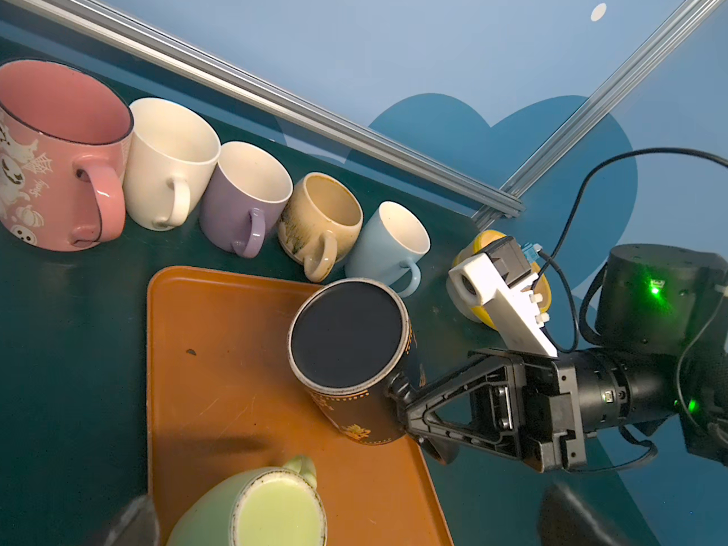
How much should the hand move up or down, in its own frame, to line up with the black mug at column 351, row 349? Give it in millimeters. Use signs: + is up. -81
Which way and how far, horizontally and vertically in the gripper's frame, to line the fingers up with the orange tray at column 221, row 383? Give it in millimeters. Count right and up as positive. -110, -139
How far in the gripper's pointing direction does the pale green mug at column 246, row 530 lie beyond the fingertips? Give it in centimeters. 6
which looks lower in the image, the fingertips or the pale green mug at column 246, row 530 the pale green mug at column 246, row 530
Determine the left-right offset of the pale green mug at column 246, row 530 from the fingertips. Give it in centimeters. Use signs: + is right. -5
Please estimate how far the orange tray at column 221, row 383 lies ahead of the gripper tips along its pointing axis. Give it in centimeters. 20
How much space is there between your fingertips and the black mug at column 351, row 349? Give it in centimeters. 19
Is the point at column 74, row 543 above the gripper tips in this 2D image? no
